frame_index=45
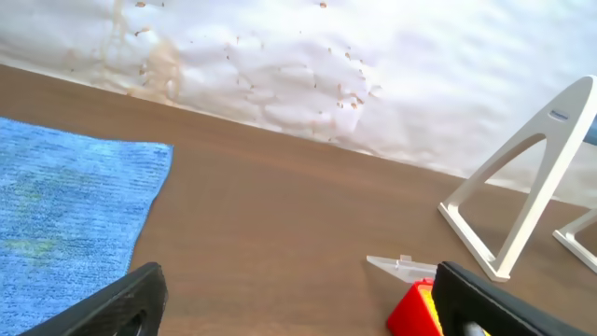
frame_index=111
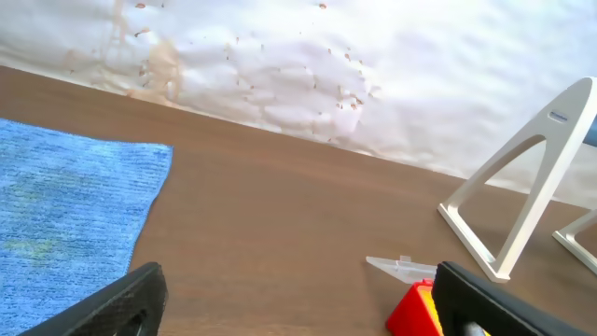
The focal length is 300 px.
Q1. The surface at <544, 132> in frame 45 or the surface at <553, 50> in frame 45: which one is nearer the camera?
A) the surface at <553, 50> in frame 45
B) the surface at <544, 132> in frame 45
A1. B

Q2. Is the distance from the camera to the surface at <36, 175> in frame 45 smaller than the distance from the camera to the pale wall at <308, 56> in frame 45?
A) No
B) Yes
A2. B

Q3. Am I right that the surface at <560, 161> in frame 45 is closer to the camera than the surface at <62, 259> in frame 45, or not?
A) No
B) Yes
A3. A

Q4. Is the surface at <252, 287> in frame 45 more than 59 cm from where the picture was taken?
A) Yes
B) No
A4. B

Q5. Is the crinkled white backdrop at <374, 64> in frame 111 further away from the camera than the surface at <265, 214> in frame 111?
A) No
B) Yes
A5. B

